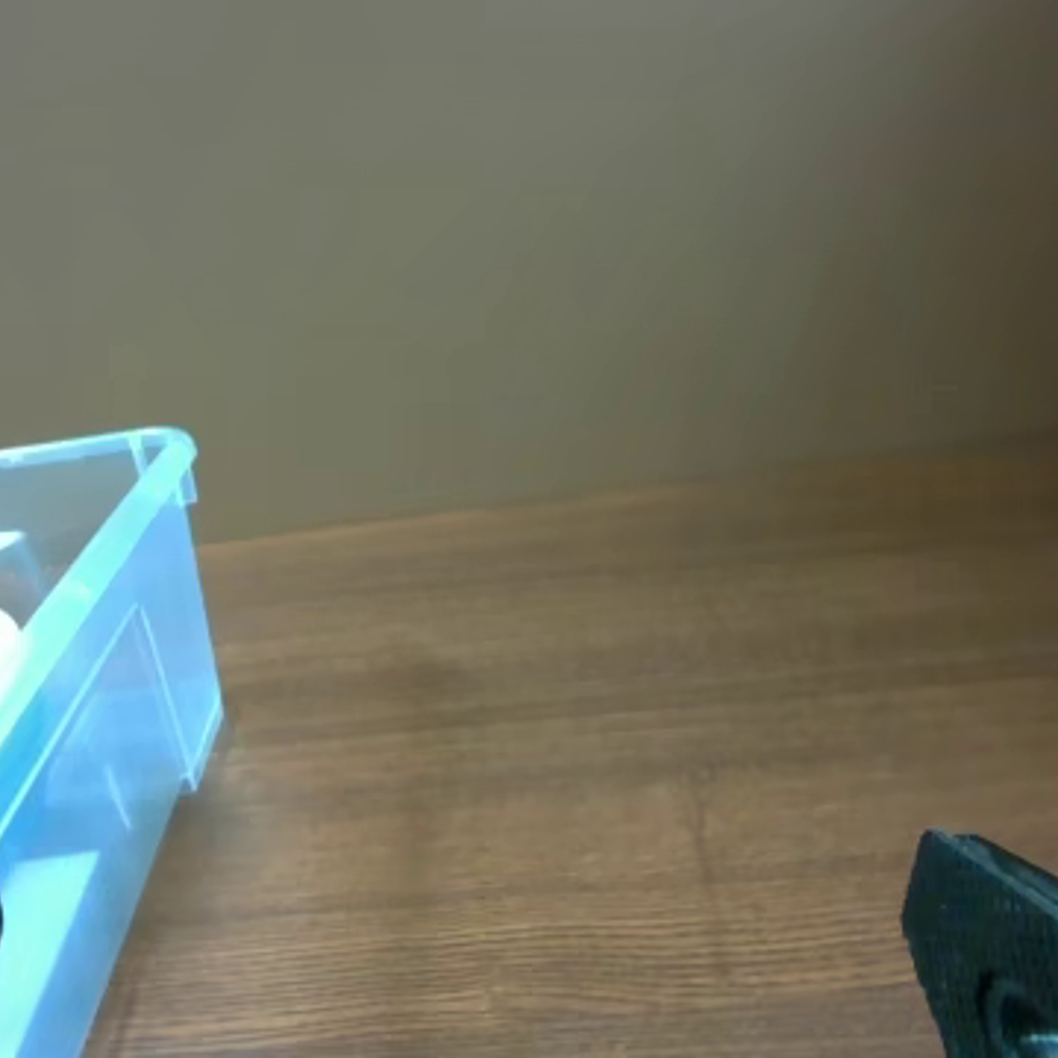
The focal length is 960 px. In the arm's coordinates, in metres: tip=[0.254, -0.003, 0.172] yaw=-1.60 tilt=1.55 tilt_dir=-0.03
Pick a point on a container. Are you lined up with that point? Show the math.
Container: at (45, 530)
Going straight down, the gripper lands: below the image
Error right in the image ≈ -0.213 m
Error up in the image ≈ 0.321 m
Image right, in the arm's axes = (cos(yaw), sin(yaw)) = (cos(-1.60), sin(-1.60)) = (-0.029, -1.000)
Image up, in the arm's axes = (-sin(yaw), cos(yaw)) = (1.000, -0.029)
Move = error right * image right + error up * image up = -0.213 * (-0.029, -1.000) + 0.321 * (1.000, -0.029) = (0.327, 0.204) m
Goal = tip + move = (0.254, -0.003) + (0.327, 0.204) = (0.581, 0.201) m
Length of the move = sqrt(0.327^2 + 0.204^2) = 0.385 m
Lined up (within 0.02 m)? 0.385 >= 0.02, so no
